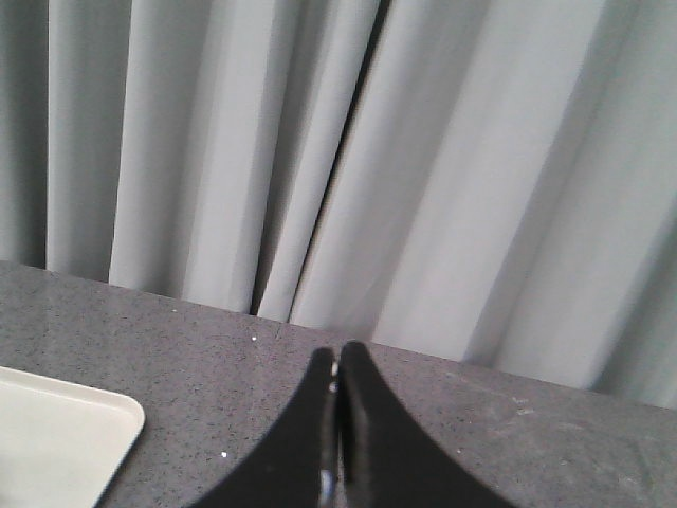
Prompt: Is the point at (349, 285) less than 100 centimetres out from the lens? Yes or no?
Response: Yes.

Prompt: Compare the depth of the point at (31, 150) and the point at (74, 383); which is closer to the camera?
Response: The point at (74, 383).

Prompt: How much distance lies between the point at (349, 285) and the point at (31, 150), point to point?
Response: 43.2 centimetres.

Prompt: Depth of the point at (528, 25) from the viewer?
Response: 55.3 centimetres.

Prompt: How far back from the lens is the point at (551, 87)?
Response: 55.8 centimetres.

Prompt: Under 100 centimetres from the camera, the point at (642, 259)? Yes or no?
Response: Yes.

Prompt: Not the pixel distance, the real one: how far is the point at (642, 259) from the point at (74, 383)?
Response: 63.1 centimetres.

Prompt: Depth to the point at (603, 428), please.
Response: 62.6 centimetres.

